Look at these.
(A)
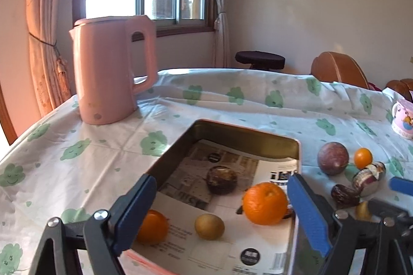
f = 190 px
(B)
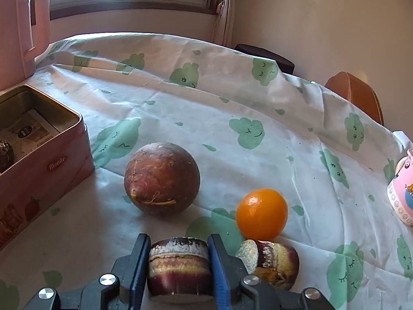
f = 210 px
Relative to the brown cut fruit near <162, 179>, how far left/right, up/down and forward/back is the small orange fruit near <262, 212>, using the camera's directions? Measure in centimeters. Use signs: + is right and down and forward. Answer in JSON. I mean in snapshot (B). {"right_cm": 6.2, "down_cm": 2.0, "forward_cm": 0.9}
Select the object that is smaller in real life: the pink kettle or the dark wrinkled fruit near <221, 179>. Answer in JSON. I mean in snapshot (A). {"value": "dark wrinkled fruit"}
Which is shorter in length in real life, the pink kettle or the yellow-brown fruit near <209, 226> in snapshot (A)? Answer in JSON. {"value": "yellow-brown fruit"}
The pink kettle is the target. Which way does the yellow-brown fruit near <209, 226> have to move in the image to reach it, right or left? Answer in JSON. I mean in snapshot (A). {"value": "left"}
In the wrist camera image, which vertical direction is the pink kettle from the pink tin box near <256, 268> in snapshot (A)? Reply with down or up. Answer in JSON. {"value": "up"}
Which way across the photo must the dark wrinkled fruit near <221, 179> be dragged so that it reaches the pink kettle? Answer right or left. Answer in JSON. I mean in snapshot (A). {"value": "left"}
